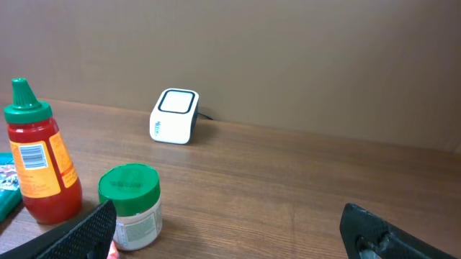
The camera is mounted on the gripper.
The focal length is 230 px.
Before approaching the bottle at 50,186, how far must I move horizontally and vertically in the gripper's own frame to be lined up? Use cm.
Left 21.0 centimeters / down 10.4 centimeters.
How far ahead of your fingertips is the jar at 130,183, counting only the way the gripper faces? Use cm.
13.7 centimeters.
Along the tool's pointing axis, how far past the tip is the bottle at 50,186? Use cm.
14.6 centimeters.
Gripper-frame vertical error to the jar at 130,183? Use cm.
Down 9.1 centimeters.
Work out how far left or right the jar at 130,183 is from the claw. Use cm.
Left 10.9 centimeters.
